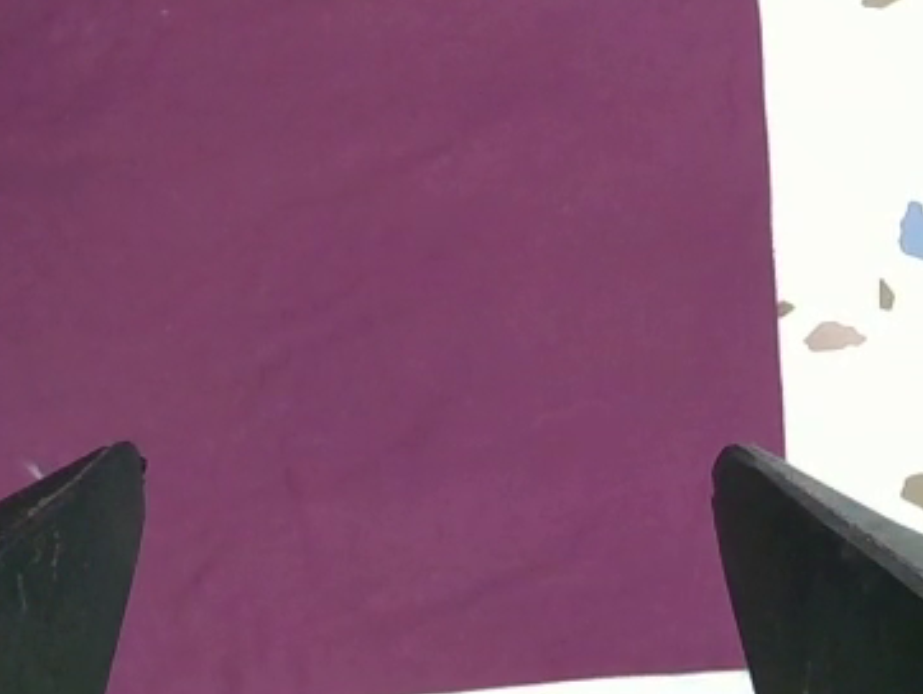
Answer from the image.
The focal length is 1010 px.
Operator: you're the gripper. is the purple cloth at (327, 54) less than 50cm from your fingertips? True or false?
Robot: True.
